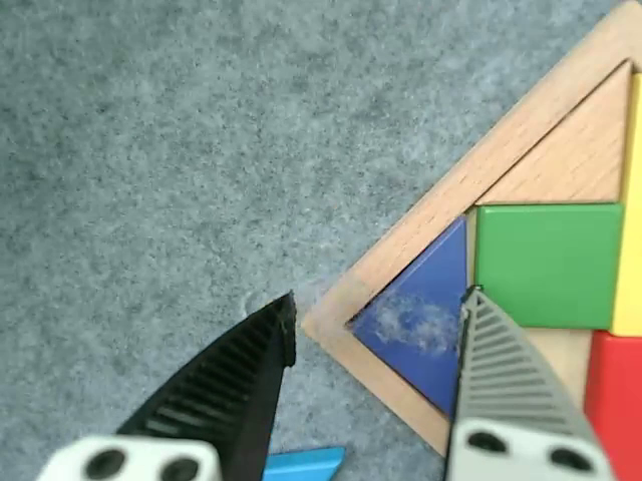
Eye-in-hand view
<question>Depth reading at the green square @ <547, 265>? Roughly is fine.</question>
<answer>12 cm</answer>
<question>Depth reading at the dark blue triangle @ <426, 312>? Roughly is fine.</question>
<answer>13 cm</answer>
<question>Depth reading at pixel <98, 363>? Roughly is fine.</question>
<answer>17 cm</answer>
<question>Depth reading at pixel <249, 148>? Roughly is fine.</question>
<answer>14 cm</answer>
<question>Depth reading at pixel <17, 377>? Roughly is fine.</question>
<answer>18 cm</answer>
